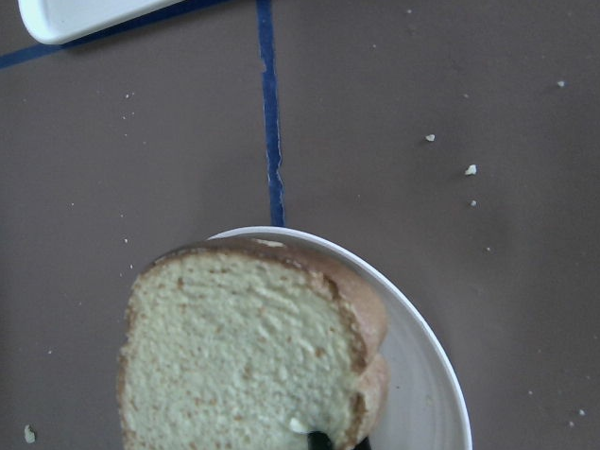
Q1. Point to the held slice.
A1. column 245, row 361

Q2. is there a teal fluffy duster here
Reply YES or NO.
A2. NO

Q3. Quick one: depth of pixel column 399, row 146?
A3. 8.5 inches

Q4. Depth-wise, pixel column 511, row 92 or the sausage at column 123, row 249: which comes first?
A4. I don't see a sausage.

